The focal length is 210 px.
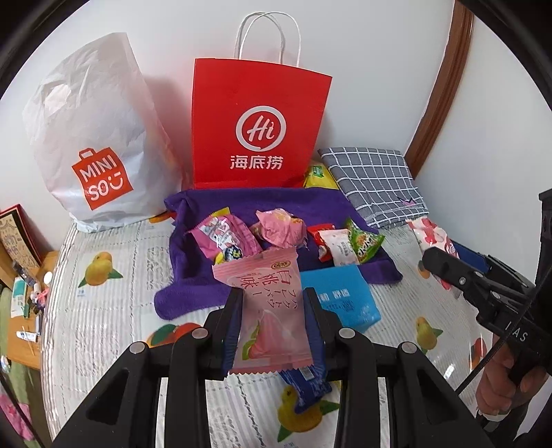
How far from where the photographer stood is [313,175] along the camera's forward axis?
45.3 cm

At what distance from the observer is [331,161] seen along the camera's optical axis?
0.463 meters

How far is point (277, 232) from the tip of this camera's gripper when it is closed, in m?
0.189

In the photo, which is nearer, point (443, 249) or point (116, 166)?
point (443, 249)

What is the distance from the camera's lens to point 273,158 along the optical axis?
364 millimetres

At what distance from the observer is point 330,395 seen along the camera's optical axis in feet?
0.641

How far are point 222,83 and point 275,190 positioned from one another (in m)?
0.226

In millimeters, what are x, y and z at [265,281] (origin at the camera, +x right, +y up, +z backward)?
(-4, -24, -117)

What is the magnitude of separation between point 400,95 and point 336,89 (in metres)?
0.231

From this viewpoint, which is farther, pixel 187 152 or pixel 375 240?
pixel 187 152

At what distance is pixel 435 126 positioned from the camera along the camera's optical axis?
1.534 ft

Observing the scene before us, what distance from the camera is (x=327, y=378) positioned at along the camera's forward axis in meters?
0.062

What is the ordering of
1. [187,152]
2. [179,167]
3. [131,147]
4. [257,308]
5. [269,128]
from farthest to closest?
[187,152], [179,167], [269,128], [131,147], [257,308]

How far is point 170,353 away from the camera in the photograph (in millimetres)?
67

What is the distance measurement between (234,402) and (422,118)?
2.808ft

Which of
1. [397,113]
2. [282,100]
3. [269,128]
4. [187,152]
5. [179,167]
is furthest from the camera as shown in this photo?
[397,113]

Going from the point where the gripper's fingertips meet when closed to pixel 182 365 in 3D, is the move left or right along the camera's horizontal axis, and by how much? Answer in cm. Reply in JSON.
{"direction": "left", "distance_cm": 2.9}

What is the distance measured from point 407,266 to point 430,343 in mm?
171

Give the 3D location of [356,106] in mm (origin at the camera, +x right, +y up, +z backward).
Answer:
(215, 337, -429)

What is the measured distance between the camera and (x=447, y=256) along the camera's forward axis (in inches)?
4.40

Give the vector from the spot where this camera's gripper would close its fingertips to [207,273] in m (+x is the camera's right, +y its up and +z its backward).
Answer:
(-0.086, -0.011, -0.141)

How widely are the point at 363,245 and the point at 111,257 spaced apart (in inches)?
16.42

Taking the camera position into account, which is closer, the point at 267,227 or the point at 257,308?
the point at 257,308

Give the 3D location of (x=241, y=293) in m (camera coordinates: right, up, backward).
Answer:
(-0.016, -0.029, -0.111)

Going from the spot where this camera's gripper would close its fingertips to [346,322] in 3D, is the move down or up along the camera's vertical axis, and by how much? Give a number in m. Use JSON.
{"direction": "down", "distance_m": 0.056}

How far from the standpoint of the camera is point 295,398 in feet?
0.625

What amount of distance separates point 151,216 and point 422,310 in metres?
0.524
